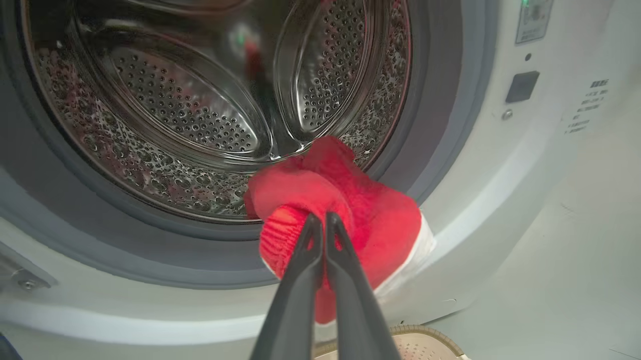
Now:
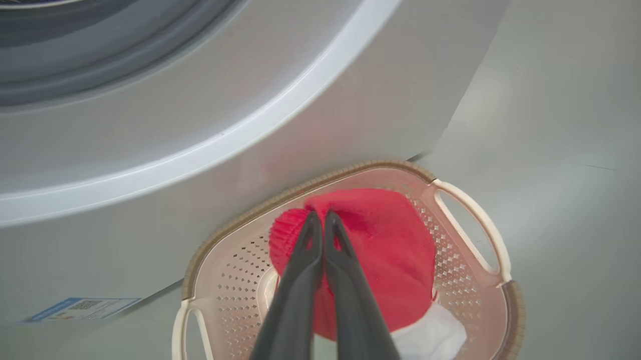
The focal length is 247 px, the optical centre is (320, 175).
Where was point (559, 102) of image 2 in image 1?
[584, 278]
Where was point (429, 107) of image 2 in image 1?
[462, 286]
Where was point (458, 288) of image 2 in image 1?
out of view
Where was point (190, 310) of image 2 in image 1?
out of view
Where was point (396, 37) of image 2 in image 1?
[440, 262]
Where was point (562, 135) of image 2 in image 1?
[587, 313]
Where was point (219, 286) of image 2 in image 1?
out of view
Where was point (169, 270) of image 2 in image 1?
out of view
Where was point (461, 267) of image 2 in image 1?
out of view
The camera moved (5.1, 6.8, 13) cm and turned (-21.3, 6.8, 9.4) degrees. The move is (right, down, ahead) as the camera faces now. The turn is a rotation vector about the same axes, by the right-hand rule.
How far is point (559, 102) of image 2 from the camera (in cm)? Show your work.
Match in image 1: (584, 278)
Lens distortion: too large to triangulate
Depth by eye ≈ 44.1 cm
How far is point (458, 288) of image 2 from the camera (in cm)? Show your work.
Match in image 1: out of view, so can't triangulate
Depth by eye ≈ 25.5 cm
